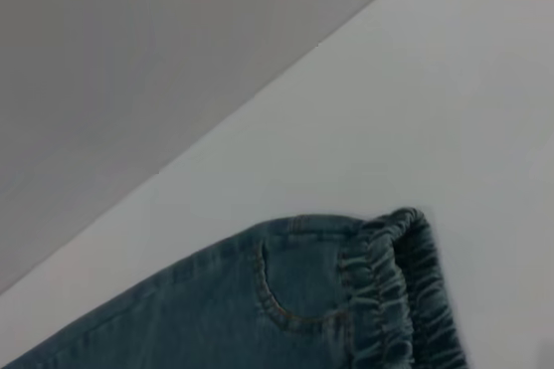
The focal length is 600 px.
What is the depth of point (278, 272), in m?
0.42
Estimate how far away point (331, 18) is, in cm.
48.8
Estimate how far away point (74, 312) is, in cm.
59.1
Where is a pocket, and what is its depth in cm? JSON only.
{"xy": [299, 287], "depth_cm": 40.2}
